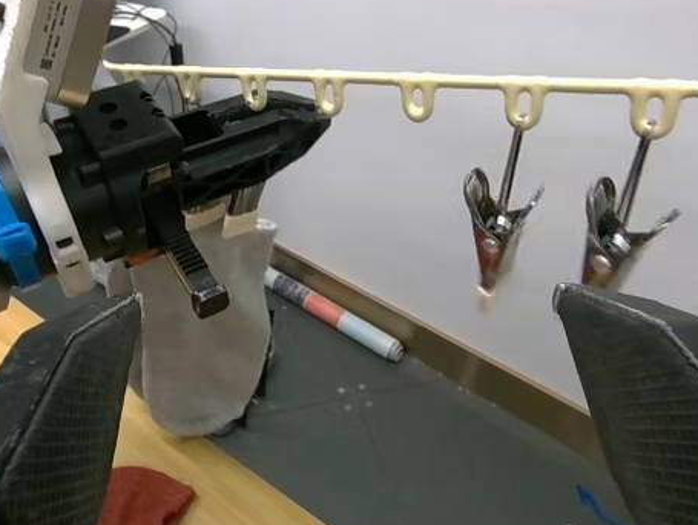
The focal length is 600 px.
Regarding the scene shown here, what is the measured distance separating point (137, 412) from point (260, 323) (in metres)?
0.109

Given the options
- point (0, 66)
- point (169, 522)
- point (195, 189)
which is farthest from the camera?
point (169, 522)

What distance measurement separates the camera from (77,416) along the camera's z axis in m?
0.073

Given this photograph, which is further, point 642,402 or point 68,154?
point 68,154

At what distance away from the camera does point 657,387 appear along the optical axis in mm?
81

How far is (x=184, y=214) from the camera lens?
0.732ft

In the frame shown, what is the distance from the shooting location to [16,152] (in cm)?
17.2

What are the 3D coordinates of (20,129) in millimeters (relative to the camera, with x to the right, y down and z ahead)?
(-99, -40, 169)

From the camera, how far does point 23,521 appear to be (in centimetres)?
6.0

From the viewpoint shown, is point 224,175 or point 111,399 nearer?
point 111,399

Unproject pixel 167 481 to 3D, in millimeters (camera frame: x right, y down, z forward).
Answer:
(-108, 131, 350)

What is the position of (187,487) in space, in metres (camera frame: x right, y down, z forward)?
(-0.096, 0.134, 0.350)

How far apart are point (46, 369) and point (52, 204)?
0.130 metres

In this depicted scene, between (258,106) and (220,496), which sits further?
(220,496)

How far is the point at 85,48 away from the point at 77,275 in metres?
0.074

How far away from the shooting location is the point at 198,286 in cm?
20.5

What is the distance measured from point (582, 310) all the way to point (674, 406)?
27 mm

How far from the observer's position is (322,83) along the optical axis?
22.6cm

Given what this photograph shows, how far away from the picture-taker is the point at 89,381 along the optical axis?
0.078m

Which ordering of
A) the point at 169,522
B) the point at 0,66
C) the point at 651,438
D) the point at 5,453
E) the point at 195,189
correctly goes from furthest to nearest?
the point at 169,522
the point at 195,189
the point at 0,66
the point at 651,438
the point at 5,453

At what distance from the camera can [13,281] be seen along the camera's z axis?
0.639ft

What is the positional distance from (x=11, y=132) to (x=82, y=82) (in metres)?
0.026
